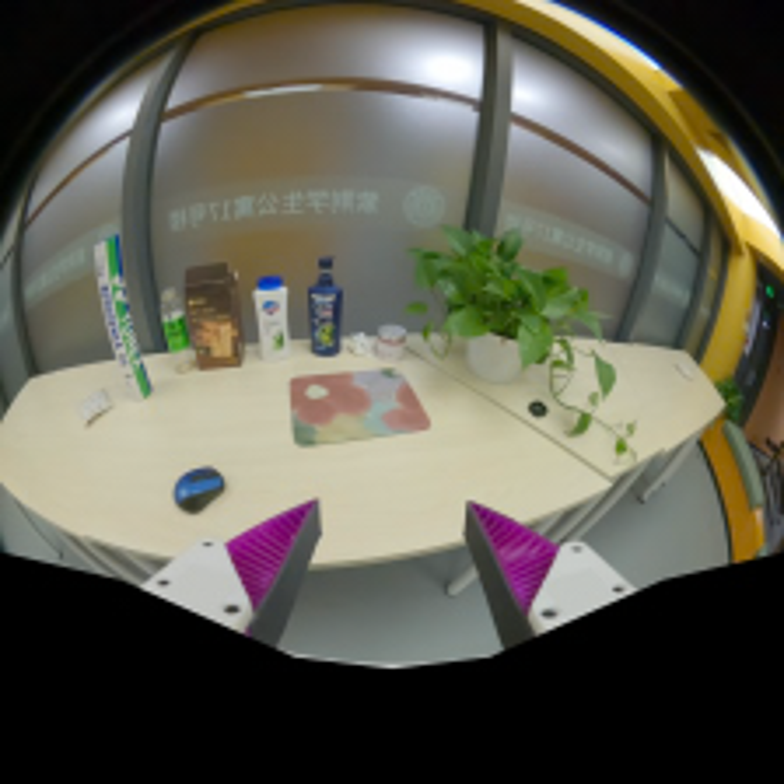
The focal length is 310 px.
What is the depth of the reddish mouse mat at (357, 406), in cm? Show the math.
True size ≈ 25.4 cm
Opposite edges: (291, 412), (416, 401)
Size in pixels = √((416 − 291)² + (412 − 401)²) = 125 px
Distance = focal length × true size / size in pixels = 310 × 25.4 / 125 = 63.0 cm
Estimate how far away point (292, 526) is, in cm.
12.6
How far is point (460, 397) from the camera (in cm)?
66.7
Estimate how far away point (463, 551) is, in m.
1.123
